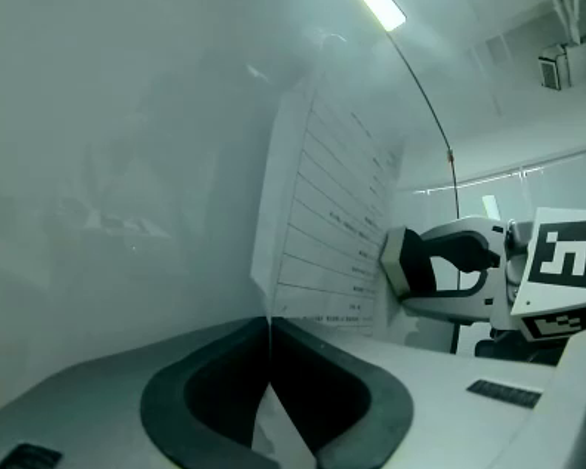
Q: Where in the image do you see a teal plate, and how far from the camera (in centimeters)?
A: Not in the image.
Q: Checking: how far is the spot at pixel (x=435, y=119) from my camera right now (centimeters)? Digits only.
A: 65.3
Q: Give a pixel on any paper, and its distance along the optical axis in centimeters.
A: (x=332, y=204), 17.5 cm
